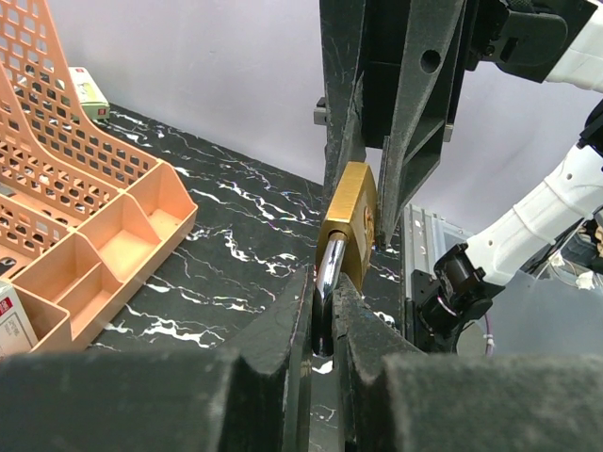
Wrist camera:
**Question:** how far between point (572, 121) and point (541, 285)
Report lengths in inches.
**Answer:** ~13.1 inches

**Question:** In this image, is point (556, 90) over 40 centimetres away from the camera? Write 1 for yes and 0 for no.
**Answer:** 1

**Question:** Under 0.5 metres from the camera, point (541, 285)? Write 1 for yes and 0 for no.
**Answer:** 0

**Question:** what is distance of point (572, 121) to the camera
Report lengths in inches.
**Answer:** ~26.6 inches

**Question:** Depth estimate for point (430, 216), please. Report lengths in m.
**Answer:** ~0.846 metres

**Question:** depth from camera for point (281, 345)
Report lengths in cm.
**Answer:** ~8.1 centimetres

